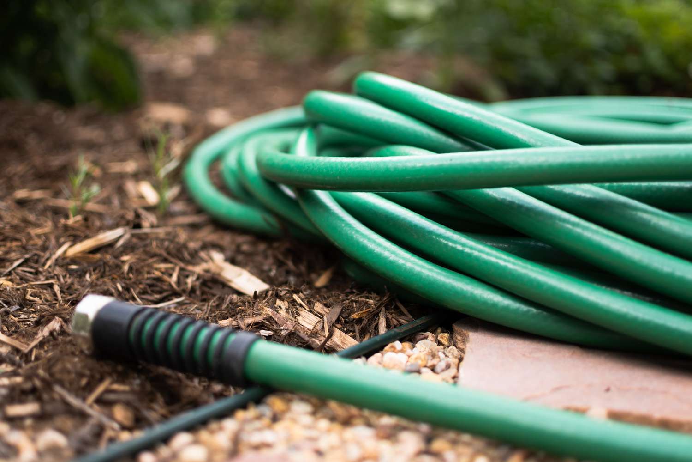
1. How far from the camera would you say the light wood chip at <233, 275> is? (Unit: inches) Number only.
24.8
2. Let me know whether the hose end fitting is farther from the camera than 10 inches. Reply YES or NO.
YES
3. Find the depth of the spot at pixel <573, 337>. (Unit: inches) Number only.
20.6
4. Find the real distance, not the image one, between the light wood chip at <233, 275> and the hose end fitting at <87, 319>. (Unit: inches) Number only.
6.1
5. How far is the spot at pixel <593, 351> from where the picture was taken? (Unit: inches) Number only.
20.7
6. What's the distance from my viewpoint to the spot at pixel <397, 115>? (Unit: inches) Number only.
23.5
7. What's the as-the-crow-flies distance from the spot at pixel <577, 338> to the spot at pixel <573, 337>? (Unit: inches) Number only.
0.1
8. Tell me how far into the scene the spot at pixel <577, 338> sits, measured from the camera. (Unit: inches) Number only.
20.6
